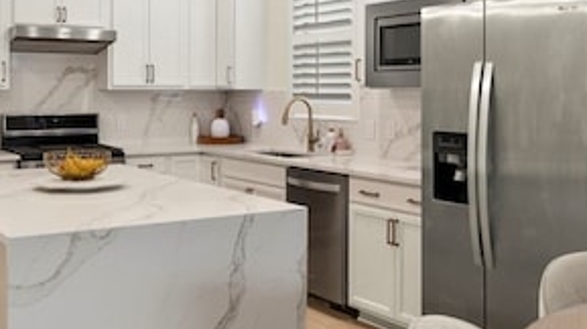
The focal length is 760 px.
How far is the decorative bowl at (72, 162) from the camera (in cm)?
329.1
